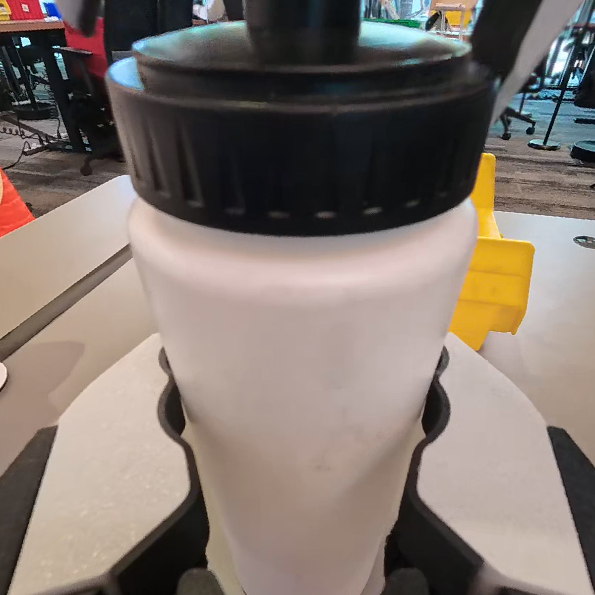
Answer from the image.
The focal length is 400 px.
The point at x=341, y=576 is farther from the camera than the point at x=518, y=572 by 0.075 metres.
The point at x=253, y=544 is farther from the camera than the point at x=467, y=412 by 0.029 metres.
The point at x=30, y=289 is farther from the camera than the point at x=99, y=389 by 0.313 metres.
